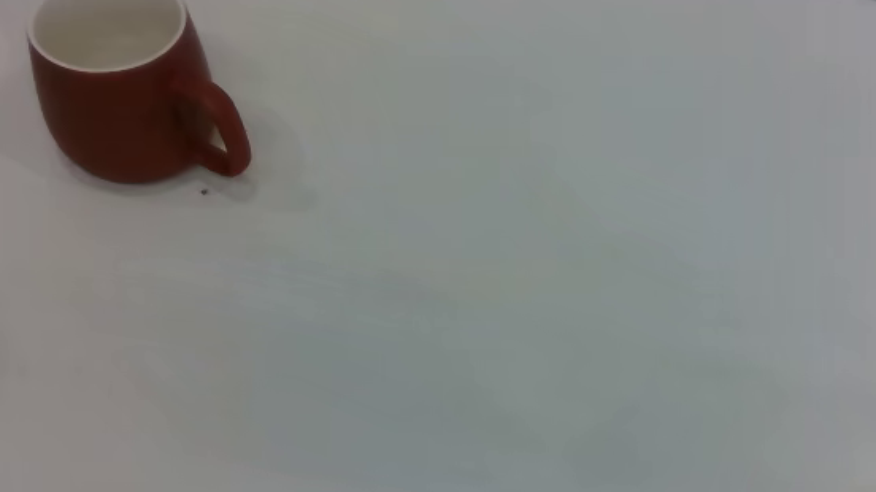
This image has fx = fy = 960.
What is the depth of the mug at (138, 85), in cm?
52.5
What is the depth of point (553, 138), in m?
0.617
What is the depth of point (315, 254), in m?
0.555
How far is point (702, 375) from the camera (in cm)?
53.7
